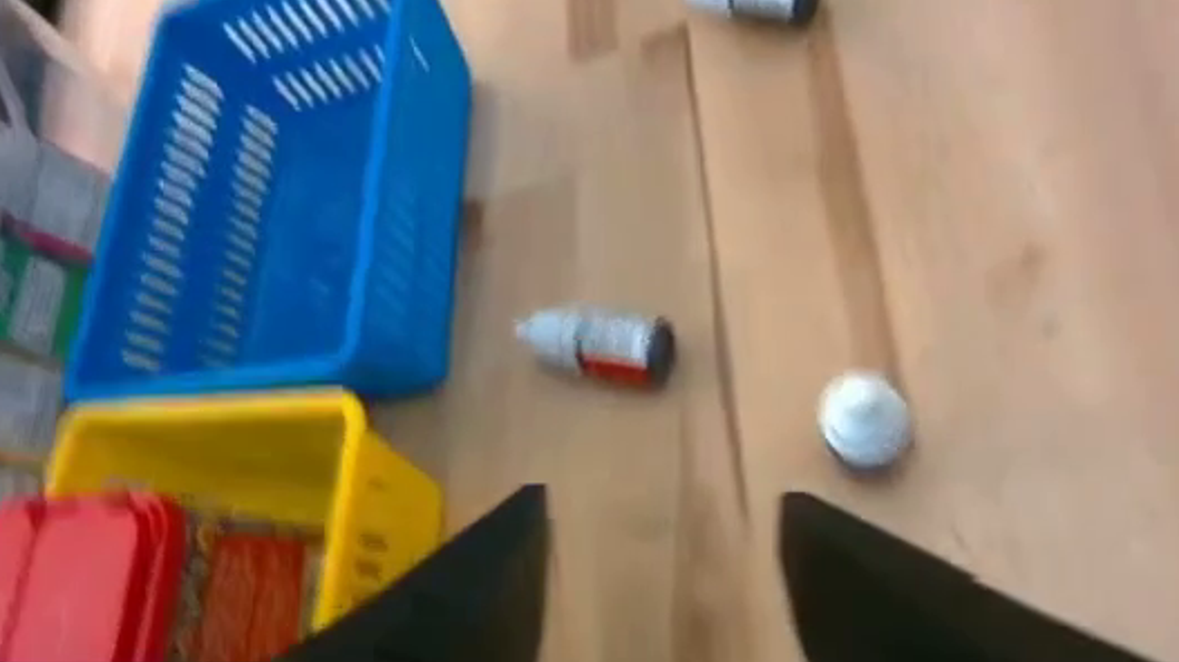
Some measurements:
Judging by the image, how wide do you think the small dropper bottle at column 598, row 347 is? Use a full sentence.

The true width of the small dropper bottle at column 598, row 347 is 0.8 inches.

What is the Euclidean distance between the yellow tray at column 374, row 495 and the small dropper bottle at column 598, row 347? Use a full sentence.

Measured point to point, the yellow tray at column 374, row 495 and the small dropper bottle at column 598, row 347 are 2.8 inches apart.

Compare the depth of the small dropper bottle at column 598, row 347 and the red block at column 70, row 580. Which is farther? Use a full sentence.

Depth comparison of the small dropper bottle at column 598, row 347 and the red block at column 70, row 580: the farther is the small dropper bottle.

